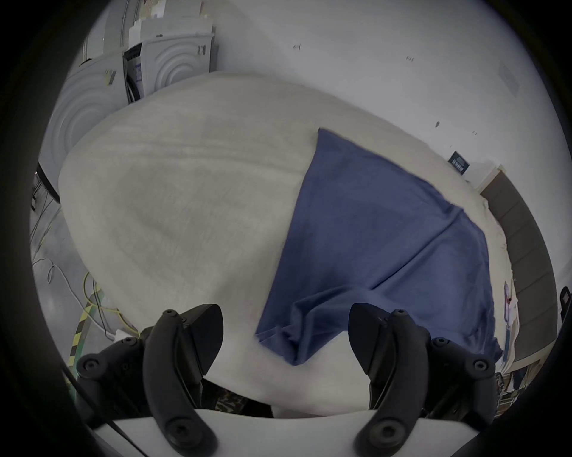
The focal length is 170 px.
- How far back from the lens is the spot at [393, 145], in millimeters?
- It's 451 mm away.
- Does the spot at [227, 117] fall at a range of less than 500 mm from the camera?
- Yep
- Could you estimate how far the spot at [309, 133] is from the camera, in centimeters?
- Looks like 34 cm.
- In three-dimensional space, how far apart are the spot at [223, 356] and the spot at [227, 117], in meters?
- They're about 0.44 m apart.
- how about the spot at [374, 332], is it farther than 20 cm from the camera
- Nope
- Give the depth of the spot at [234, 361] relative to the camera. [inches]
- Roughly 4 in.
